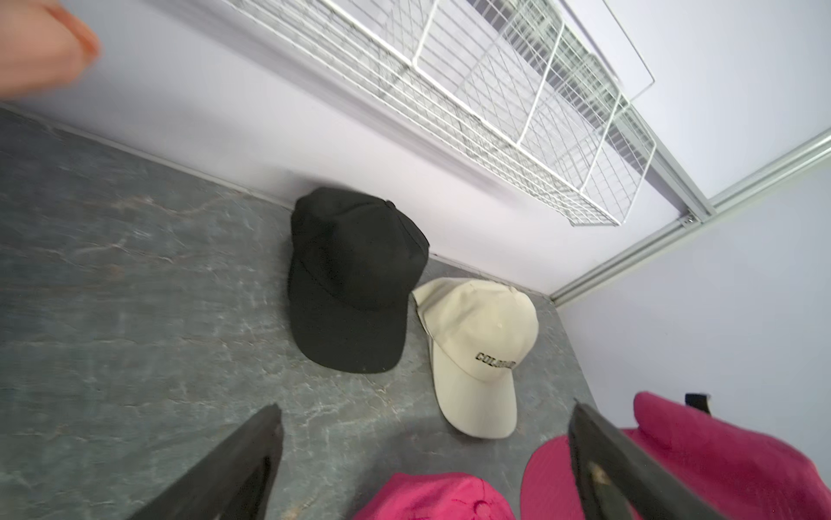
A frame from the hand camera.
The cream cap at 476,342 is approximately 17.3 cm in width.
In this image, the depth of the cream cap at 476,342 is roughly 44.7 cm.
